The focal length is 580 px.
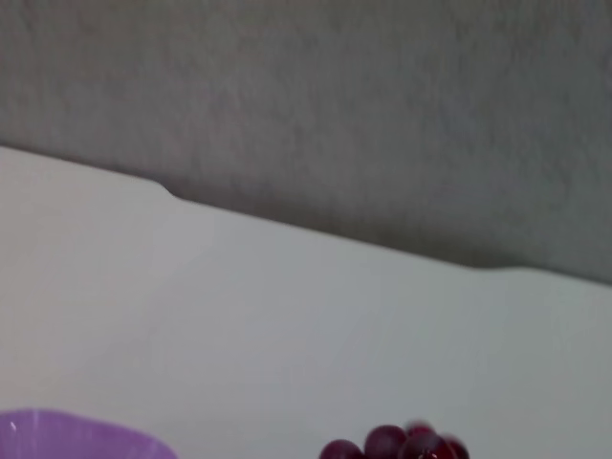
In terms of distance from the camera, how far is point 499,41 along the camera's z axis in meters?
0.45

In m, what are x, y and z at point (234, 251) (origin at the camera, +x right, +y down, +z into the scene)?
(-0.072, 0.020, 0.536)

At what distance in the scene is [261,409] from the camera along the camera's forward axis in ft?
1.22

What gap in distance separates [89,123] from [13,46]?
0.392ft

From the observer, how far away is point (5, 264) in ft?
1.65

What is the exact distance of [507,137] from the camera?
484mm

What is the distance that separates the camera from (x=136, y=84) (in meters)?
0.62

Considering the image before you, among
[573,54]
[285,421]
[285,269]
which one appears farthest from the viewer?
[285,269]

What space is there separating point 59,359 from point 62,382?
25mm

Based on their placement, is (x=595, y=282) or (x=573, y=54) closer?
(x=573, y=54)

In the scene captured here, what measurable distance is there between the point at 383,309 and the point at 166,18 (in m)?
0.35

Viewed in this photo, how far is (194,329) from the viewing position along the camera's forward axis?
43.9cm

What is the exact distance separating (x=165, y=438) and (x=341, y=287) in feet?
0.65

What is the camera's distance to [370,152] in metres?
0.54

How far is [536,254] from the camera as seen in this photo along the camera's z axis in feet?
1.72

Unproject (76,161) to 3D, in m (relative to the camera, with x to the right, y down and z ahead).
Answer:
(-0.286, -0.085, 0.709)

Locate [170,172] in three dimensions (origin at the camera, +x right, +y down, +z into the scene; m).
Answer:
(-0.160, -0.066, 0.657)

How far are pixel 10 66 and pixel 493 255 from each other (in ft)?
1.90

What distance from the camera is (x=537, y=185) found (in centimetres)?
49.4

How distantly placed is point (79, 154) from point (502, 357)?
534 mm

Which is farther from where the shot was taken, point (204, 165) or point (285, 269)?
point (204, 165)

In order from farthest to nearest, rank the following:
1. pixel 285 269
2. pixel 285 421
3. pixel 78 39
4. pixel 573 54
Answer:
pixel 78 39
pixel 285 269
pixel 573 54
pixel 285 421

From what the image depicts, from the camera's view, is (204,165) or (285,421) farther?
(204,165)
